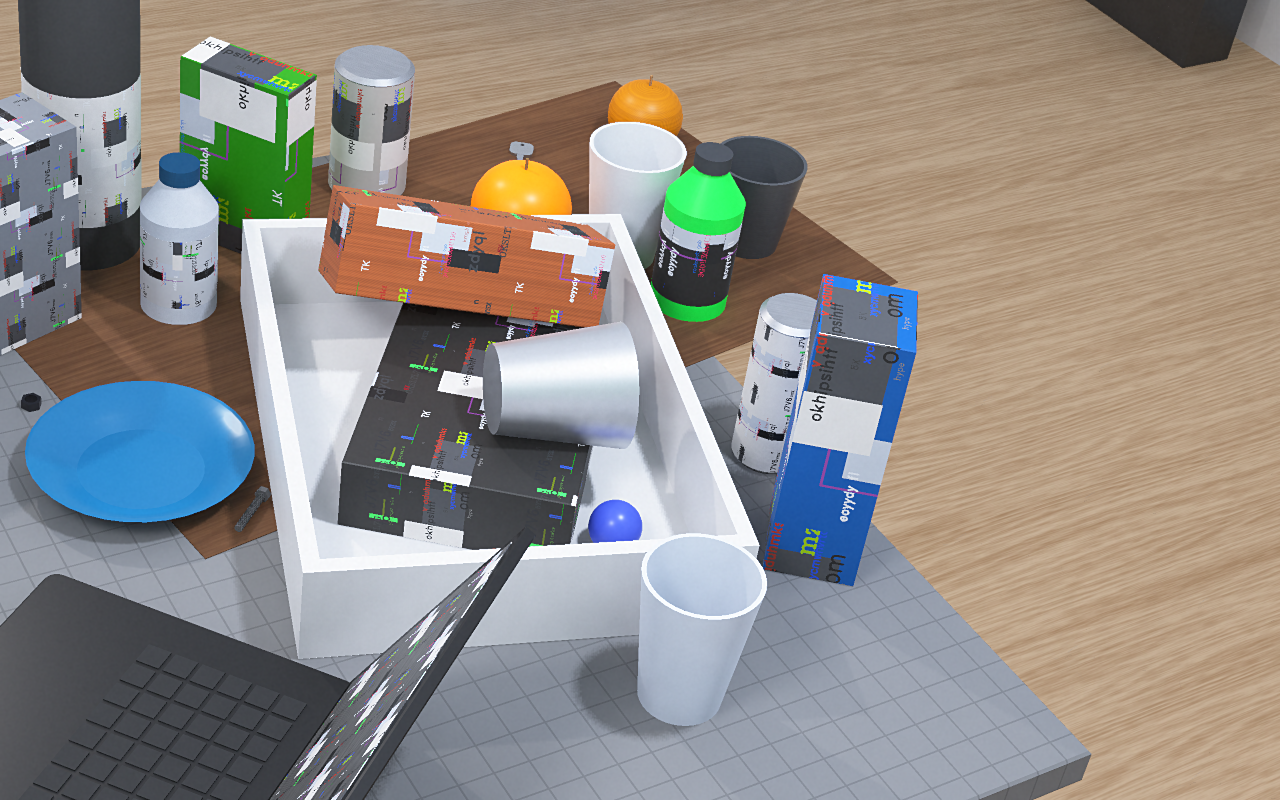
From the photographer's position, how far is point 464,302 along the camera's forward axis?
154.2 cm

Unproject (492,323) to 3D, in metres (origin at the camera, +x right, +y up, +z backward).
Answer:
(-0.110, 0.057, -1.569)

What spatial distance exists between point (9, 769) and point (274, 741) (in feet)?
0.508

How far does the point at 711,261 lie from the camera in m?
1.679

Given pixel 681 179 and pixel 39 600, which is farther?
pixel 681 179

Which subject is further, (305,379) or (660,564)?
(305,379)

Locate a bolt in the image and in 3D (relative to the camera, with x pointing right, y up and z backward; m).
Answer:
(255, 504), at (-0.266, -0.072, -1.451)

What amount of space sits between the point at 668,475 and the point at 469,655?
24.2 centimetres

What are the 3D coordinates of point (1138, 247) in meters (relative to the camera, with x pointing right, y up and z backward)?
(0.883, 0.270, -3.717)

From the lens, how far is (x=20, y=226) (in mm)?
1505

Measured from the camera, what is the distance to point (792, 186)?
1.753 meters

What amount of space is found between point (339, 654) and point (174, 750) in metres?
0.137

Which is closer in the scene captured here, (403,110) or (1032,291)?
(403,110)

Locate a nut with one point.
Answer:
(28, 400)

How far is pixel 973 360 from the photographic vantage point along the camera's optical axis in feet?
11.039

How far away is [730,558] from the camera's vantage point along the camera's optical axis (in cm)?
134.0

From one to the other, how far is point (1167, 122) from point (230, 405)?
9.661 feet

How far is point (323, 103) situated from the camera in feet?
12.211

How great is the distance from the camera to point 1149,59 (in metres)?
4.322
